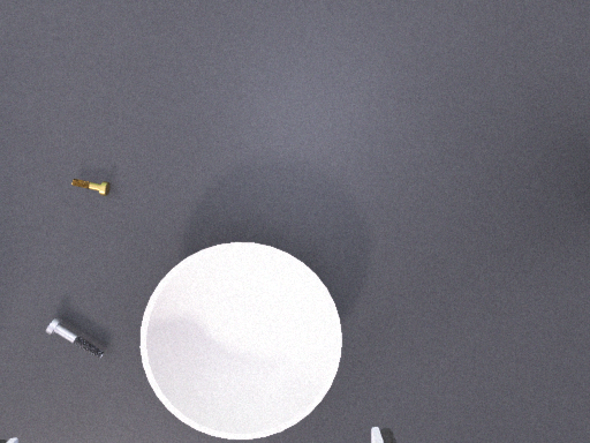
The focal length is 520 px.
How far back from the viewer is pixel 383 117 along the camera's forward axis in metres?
0.280

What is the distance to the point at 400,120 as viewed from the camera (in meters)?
0.281

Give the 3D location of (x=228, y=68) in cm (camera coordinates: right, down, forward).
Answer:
(-3.5, -8.1, 27.6)

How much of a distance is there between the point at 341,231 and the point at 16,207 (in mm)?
174

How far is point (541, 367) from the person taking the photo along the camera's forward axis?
294 mm

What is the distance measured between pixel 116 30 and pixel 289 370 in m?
0.202

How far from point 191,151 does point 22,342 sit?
0.138 m

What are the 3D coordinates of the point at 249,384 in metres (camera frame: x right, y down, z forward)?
(-0.025, 0.089, 0.283)

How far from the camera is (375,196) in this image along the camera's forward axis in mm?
283

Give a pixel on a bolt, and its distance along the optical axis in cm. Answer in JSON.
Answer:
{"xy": [73, 337], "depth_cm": 27.6}

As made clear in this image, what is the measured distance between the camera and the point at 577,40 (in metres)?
0.281

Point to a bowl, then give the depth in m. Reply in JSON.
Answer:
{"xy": [241, 340], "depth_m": 0.283}

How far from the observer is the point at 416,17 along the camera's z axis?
277mm

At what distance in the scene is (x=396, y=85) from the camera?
0.279 metres

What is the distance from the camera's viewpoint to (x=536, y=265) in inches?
11.40

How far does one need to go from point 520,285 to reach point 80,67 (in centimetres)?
26.6
